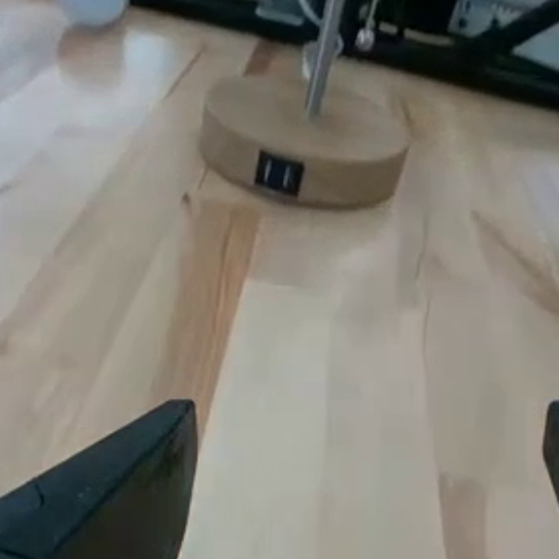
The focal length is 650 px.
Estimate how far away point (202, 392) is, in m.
0.263
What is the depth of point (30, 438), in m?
0.229
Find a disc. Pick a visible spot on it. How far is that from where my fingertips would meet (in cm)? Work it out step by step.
Where the fingertips would meet: pixel (375, 428), depth ≈ 11.0 cm
Disc: pixel (324, 160), depth ≈ 38.7 cm
Forward = object depth − fingertip depth = 38.7 − 11.0 = 27.7 cm
Right of the fingertips ≈ -0.5 cm
Down from the fingertips ≈ -11.2 cm
Total distance = √(forward² + right² + down²) = √(27.7² + (-0.5)² + (-11.2)²) = 29.9 cm
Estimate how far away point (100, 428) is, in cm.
23.9
